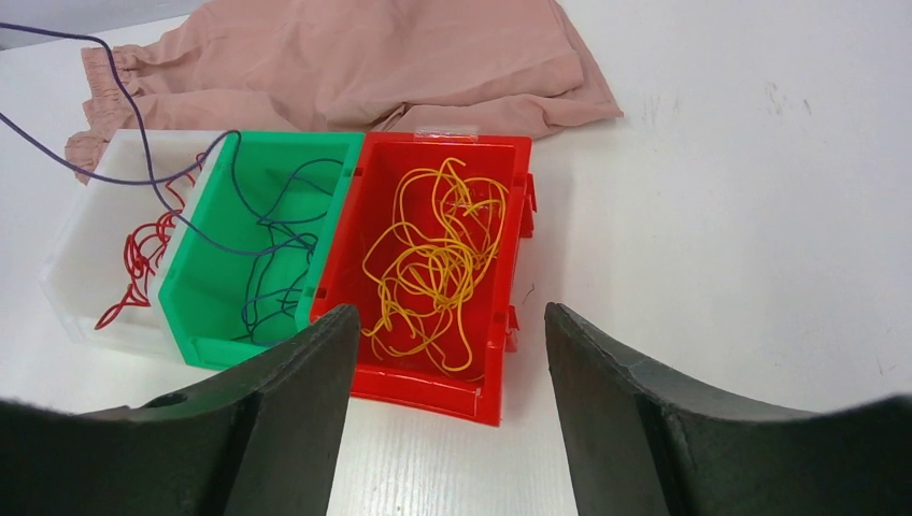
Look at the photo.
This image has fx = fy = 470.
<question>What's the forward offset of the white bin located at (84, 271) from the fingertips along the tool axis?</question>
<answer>It's 0.149 meters.</answer>
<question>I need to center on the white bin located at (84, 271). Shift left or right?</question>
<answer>Left, I think.</answer>
